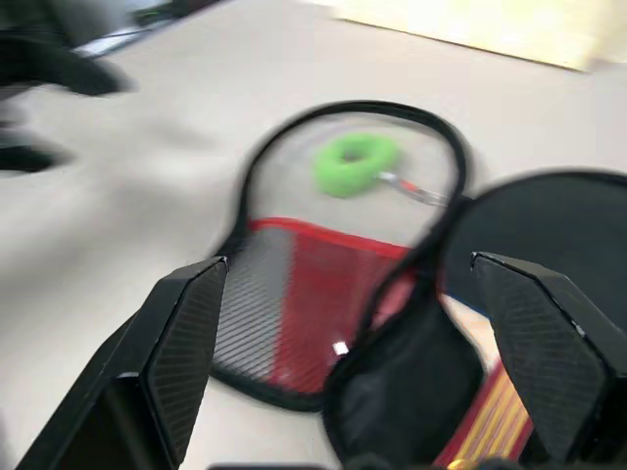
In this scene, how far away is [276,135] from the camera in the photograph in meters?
0.36

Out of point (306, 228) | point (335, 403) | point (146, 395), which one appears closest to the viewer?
point (146, 395)

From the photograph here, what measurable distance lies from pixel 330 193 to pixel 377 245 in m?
0.07

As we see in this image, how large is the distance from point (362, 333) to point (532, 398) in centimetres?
13.8

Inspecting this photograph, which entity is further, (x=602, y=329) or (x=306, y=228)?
(x=306, y=228)

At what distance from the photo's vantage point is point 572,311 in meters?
0.07

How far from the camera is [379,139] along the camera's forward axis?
332 mm

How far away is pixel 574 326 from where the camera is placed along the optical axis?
67mm

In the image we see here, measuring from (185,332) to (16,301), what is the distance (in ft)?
0.98

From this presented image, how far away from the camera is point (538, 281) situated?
79 millimetres

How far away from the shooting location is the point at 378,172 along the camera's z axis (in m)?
0.31

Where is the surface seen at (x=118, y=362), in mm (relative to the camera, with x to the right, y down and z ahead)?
(-31, 21, 62)

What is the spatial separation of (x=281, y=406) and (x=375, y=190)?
0.559 feet

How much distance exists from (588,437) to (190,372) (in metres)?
0.07

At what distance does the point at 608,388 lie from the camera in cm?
6.1

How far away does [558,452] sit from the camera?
0.07 m

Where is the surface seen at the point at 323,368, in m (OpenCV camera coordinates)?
(0.008, 0.074, 0.215)

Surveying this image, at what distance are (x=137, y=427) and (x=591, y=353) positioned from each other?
0.247ft

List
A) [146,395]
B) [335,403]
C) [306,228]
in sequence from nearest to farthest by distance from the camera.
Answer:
[146,395] → [335,403] → [306,228]

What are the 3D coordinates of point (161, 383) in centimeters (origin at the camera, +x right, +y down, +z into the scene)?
(-2.5, 2.5, 6.5)

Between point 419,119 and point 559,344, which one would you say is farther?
point 419,119

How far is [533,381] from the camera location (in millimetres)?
79

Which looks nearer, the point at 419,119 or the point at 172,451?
the point at 172,451
